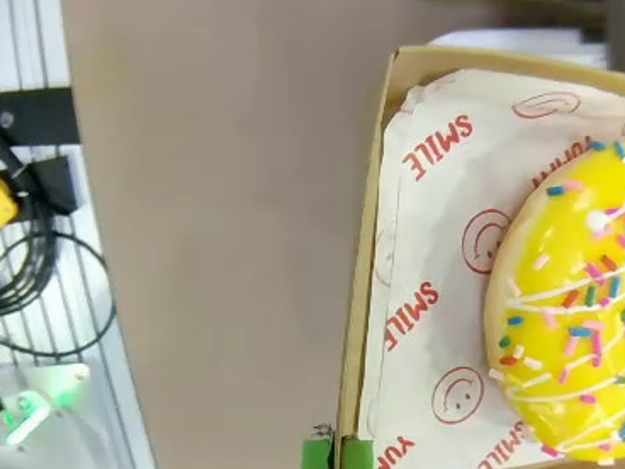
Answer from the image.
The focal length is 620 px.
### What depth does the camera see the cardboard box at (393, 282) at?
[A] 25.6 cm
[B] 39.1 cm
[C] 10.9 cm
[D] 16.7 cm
[D] 16.7 cm

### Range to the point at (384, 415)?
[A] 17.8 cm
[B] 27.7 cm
[A] 17.8 cm

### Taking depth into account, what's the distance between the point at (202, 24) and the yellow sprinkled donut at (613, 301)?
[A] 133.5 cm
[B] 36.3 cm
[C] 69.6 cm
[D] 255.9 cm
[B] 36.3 cm

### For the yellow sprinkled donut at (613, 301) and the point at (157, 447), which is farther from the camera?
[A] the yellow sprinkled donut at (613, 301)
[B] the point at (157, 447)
[B] the point at (157, 447)

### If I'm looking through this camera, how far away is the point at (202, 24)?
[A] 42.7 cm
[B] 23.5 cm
[A] 42.7 cm

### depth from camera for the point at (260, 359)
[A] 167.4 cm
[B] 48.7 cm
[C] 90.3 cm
[B] 48.7 cm

